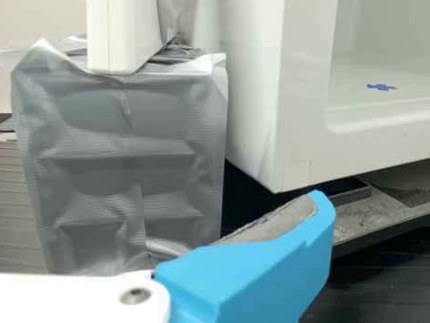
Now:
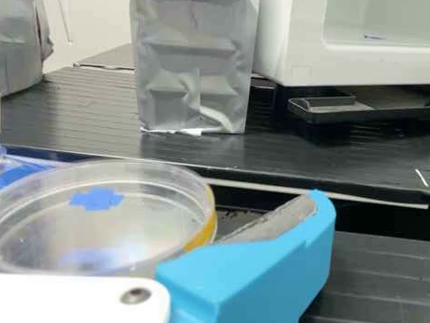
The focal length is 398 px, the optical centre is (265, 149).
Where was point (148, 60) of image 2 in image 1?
[53, 184]
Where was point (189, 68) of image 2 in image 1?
[124, 187]
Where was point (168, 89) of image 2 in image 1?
[92, 222]
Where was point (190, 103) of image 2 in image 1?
[130, 237]
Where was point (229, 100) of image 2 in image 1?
[192, 225]
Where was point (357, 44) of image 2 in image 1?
[371, 115]
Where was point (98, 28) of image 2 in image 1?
hidden
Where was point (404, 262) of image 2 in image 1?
out of view
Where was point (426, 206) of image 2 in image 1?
out of view
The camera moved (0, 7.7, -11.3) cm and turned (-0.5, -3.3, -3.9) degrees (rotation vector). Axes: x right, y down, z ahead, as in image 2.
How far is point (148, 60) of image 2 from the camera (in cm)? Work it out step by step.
Match in image 1: (53, 184)
Lens distortion: small
Corrected for the turn = (53, 184) rotated by (0.5, 3.3, 3.9) degrees = (80, 166)
Parallax in y = 166 - 60 = 106 px
Pixels from centre = 166 - 149 = 17 px
Depth = (focal length × move down - pixels from centre × move ahead) / parallax = (398 × 7.7 - 17 × (-11.3)) / 106 = (3064.6 - (-192.1)) / 106 = 3256.7 / 106 = 30.7 cm
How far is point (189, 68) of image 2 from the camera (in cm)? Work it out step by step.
Match in image 1: (124, 187)
Lens distortion: small
Corrected for the turn = (124, 187) rotated by (0.5, 3.3, 3.9) degrees = (147, 174)
Parallax in y = 174 - 68 = 106 px
Pixels from centre = 174 - 149 = 25 px
Depth = (focal length × move down - pixels from centre × move ahead) / parallax = (398 × 7.7 - 25 × (-11.3)) / 106 = (3064.6 - (-282.5)) / 106 = 3347.1 / 106 = 31.6 cm
